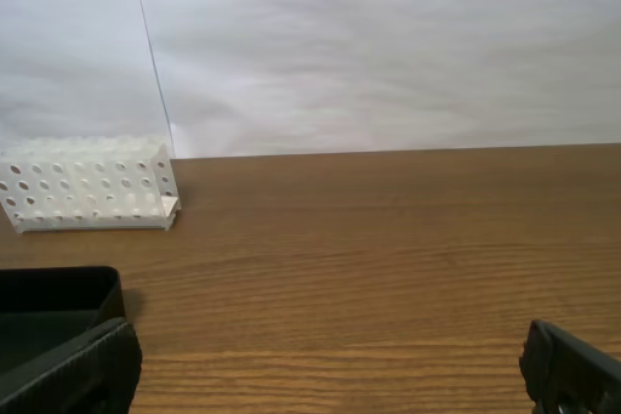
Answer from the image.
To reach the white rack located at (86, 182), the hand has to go left.
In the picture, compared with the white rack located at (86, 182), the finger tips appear lower.
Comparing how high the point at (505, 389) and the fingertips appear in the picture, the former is lower.
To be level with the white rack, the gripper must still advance 29.6cm.
